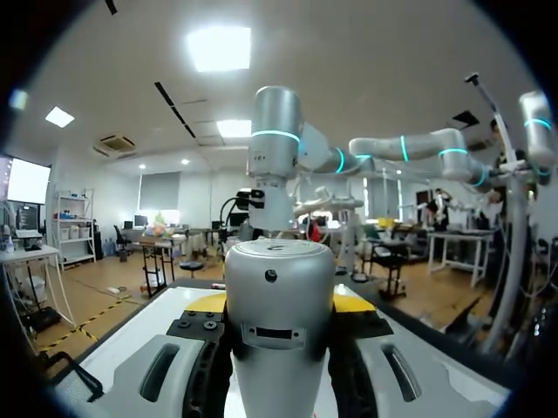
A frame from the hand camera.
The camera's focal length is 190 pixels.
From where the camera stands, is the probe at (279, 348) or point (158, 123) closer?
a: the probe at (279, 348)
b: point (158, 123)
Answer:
a
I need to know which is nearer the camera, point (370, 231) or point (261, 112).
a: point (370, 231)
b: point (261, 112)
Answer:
b
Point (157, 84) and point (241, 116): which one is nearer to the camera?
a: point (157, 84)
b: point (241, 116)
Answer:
a
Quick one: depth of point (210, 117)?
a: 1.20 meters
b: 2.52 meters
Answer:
b
